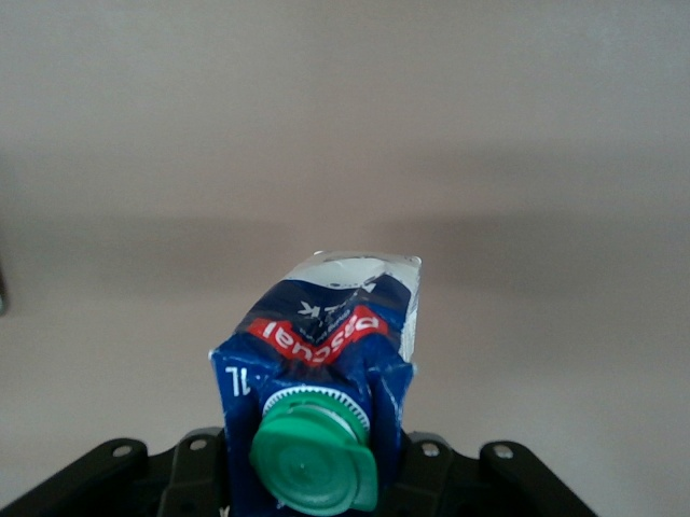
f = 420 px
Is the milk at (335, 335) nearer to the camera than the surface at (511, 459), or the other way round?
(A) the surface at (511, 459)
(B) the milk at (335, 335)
A

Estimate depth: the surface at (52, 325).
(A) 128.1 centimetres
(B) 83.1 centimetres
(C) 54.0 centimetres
C

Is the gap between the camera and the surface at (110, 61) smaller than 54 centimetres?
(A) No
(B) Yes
B

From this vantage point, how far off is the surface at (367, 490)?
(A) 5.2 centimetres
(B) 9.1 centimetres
B

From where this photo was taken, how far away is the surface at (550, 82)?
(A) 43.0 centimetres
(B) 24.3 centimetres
A

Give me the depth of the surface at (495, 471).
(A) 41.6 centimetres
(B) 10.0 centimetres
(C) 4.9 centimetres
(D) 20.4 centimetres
B

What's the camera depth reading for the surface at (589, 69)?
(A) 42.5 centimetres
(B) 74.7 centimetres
A

